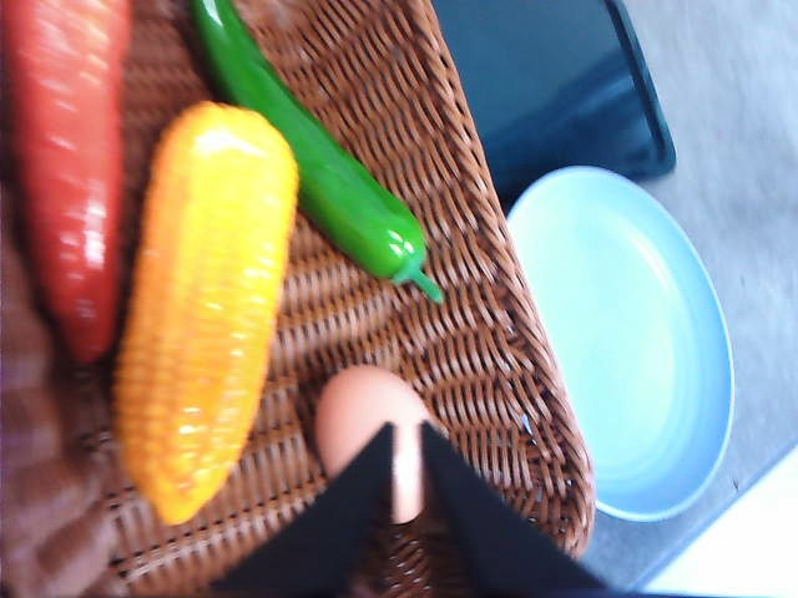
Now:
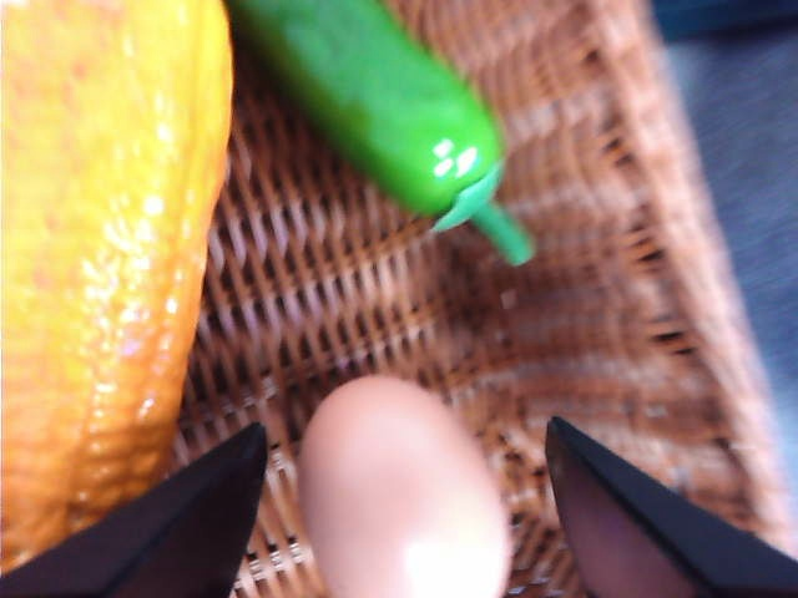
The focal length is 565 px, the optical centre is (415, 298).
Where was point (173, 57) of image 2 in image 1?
[279, 184]
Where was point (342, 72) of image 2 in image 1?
[344, 198]
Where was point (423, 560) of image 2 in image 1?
[406, 453]
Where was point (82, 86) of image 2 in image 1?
[242, 193]
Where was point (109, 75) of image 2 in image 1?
[254, 189]
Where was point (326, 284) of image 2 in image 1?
[319, 321]
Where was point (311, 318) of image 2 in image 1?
[311, 341]
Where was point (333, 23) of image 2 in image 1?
[339, 173]
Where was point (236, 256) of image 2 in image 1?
hidden
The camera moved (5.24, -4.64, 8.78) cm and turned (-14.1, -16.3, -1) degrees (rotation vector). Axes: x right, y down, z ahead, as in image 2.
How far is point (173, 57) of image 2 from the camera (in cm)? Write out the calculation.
Same point in image 1: (279, 184)
Lens distortion: small
Without the rotation = (279, 184) rotated by (14.1, 16.3, 1) degrees = (442, 32)
Shift in x = 442 - 173 = 269 px
Pixels from centre = 442 - 415 = 27 px
Depth = (focal length · move right - pixels from centre · move ahead) / shift = (565 · 5.24 - 27 · 8.78) / 269 = (2960.6 - 237.06) / 269 = 2723.54 / 269 = 10.1 cm
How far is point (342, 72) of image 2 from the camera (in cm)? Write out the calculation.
Same point in image 1: (344, 198)
Lens distortion: small
Without the rotation = (344, 198) rotated by (14.1, 16.3, 1) degrees = (511, 43)
Shift in x = 511 - 342 = 169 px
Pixels from centre = 511 - 415 = 96 px
Depth = (focal length · move right - pixels from centre · move ahead) / shift = (565 · 5.24 - 96 · 8.78) / 169 = (2960.6 - 842.88) / 169 = 2117.72 / 169 = 12.5 cm
